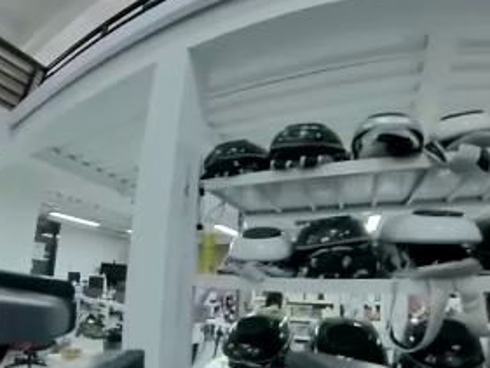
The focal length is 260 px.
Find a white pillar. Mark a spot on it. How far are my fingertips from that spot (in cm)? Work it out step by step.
Where the fingertips would meet: pixel (200, 343), depth: about 10.7 cm
White pillar: pixel (163, 241), depth: about 106.6 cm
Forward = object depth - fingertip depth = 106.6 - 10.7 = 95.9 cm
Right of the fingertips: about -21.2 cm
Down from the fingertips: about 3.7 cm
Total distance = sqrt(forward^2 + right^2 + down^2) = sqrt(95.9^2 + (-21.2)^2 + 3.7^2) = 98.3 cm
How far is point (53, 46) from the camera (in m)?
3.645
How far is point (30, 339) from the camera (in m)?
0.129
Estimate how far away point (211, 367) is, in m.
1.106
